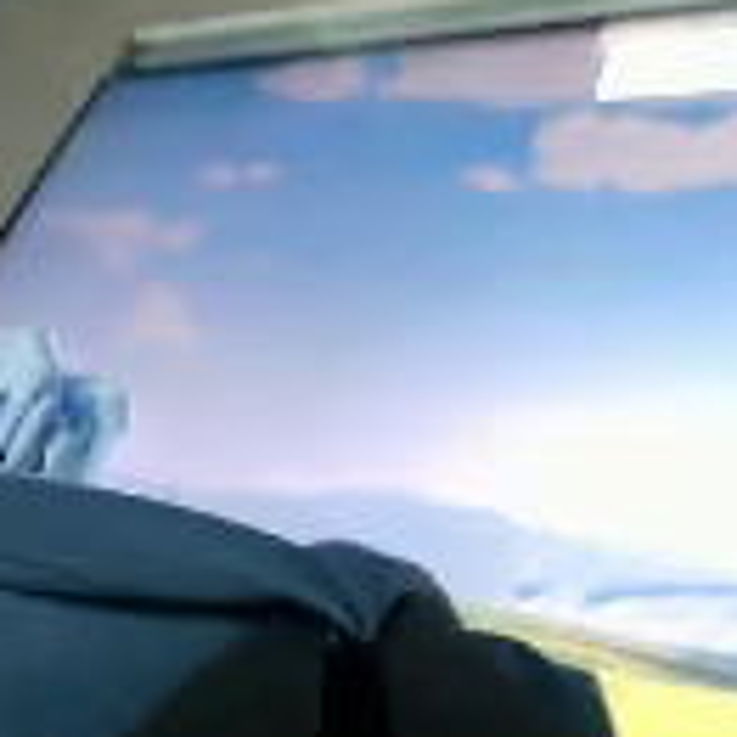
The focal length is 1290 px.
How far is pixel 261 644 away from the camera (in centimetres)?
13.9

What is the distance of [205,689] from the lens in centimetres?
12.5

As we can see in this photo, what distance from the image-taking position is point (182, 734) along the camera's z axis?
0.115m

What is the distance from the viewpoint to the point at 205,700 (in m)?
0.123

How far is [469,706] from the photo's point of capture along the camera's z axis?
0.122 meters

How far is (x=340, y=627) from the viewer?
0.147 m
